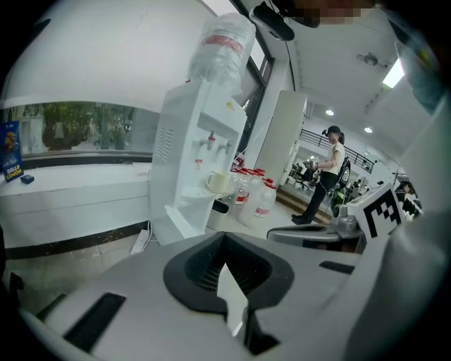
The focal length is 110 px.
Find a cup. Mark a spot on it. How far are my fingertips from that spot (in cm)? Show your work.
Where the fingertips would meet: at (231, 229), depth ~ 11.0 cm
Cup: at (218, 180), depth ~ 45.7 cm
Ahead = object depth - fingertip depth = 45.7 - 11.0 = 34.7 cm
Right of the fingertips ~ -3.2 cm
Down from the fingertips ~ -5.8 cm
Straight-line distance = sqrt(ahead**2 + right**2 + down**2) = sqrt(34.7**2 + (-3.2)**2 + (-5.8)**2) = 35.3 cm
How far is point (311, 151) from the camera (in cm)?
563.3
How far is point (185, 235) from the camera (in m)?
0.283
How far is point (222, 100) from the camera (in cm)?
31.4
